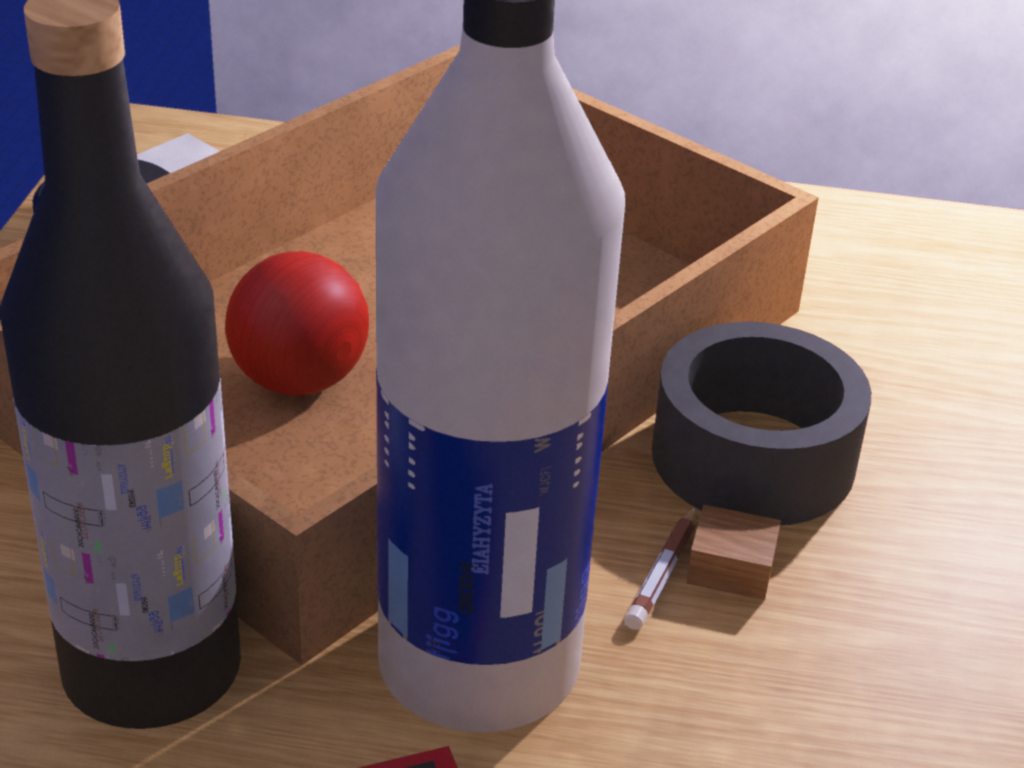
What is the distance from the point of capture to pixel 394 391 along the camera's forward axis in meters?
0.618

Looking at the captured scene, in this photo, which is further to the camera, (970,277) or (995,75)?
(995,75)

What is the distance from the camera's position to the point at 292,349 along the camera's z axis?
32.59 inches

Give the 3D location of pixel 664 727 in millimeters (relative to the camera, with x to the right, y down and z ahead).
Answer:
(64, 144, 708)

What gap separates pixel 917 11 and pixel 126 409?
85.0 centimetres

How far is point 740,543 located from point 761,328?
13.7cm

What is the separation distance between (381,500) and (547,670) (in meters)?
0.102

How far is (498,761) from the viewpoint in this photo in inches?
27.17

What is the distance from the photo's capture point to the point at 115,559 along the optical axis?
638mm

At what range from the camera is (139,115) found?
3.640 feet

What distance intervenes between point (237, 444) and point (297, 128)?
0.208m

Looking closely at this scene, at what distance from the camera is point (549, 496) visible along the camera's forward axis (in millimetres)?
633

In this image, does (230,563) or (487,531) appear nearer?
(487,531)

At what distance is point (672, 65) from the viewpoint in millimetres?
1325

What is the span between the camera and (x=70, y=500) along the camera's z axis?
0.624 meters

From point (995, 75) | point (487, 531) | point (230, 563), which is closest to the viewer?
point (487, 531)

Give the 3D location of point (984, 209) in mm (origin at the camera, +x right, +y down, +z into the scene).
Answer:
(296, -109, 1060)
